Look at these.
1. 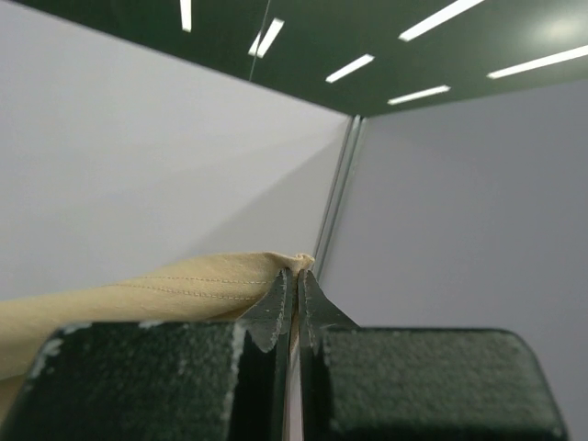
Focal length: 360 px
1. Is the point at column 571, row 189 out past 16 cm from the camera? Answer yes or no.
yes
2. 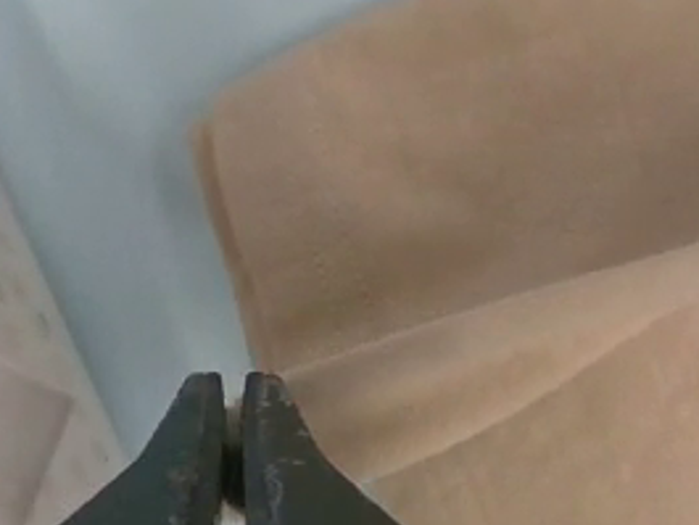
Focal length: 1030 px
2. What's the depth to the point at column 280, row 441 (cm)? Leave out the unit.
11.4
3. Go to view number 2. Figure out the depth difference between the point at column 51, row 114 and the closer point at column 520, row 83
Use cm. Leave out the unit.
3.4
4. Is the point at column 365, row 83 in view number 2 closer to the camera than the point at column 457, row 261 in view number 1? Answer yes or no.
yes
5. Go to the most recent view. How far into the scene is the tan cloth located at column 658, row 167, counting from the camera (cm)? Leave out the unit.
19.9
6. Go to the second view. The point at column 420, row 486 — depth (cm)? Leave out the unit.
22.4
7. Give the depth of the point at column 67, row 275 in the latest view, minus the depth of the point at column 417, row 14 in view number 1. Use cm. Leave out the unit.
-191.7
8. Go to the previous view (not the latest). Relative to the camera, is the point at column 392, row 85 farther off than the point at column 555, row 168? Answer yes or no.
yes
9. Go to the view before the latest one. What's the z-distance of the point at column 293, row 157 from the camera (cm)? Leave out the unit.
82.4
